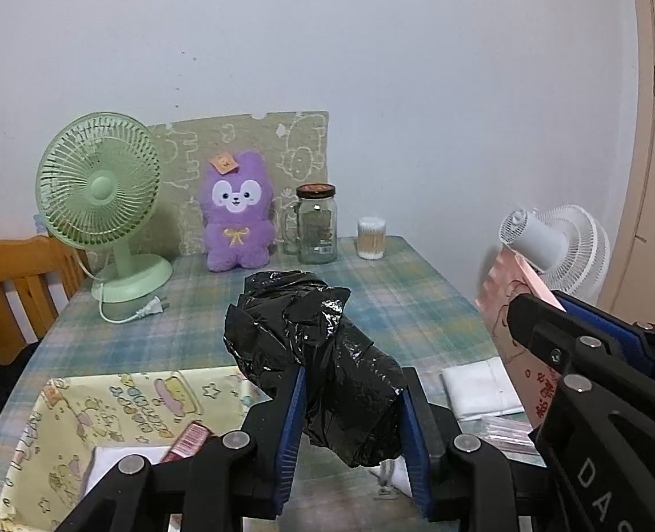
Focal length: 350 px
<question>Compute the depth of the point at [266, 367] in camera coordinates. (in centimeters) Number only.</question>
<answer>13.2</answer>
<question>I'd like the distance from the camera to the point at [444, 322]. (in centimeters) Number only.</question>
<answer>48.9</answer>
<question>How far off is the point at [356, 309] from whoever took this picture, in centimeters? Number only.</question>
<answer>52.6</answer>
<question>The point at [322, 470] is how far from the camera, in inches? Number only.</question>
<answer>11.0</answer>
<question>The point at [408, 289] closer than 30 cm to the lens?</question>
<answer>No</answer>
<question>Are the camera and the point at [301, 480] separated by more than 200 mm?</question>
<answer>Yes</answer>
